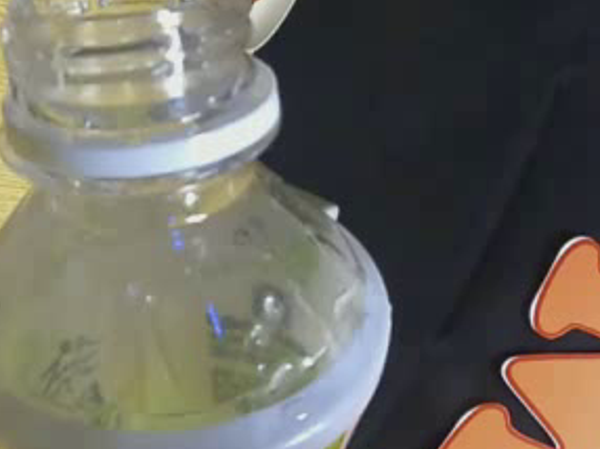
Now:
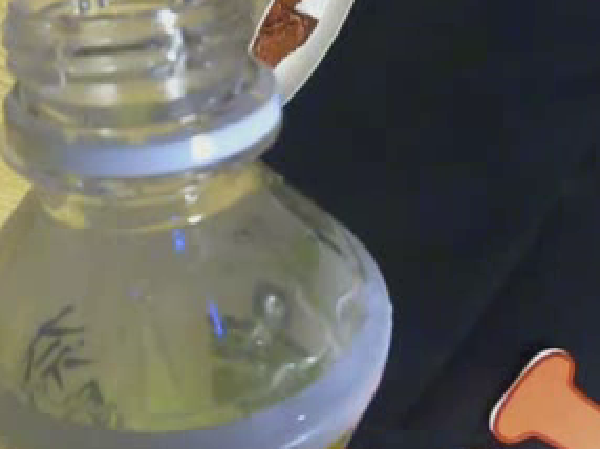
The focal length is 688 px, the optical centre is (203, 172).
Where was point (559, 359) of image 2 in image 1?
[586, 247]
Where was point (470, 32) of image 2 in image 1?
out of view
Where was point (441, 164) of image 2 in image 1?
[438, 72]
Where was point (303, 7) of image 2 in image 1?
out of view
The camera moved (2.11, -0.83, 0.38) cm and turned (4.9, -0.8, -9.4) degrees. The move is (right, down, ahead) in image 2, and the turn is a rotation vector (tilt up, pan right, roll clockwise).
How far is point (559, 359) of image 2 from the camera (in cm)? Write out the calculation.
Same point in image 1: (586, 247)
Lens distortion: too large to triangulate
Depth by eye ≈ 59.2 cm
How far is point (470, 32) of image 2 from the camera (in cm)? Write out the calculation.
Same point in image 1: out of view, so can't triangulate
Depth by eye ≈ 70.8 cm
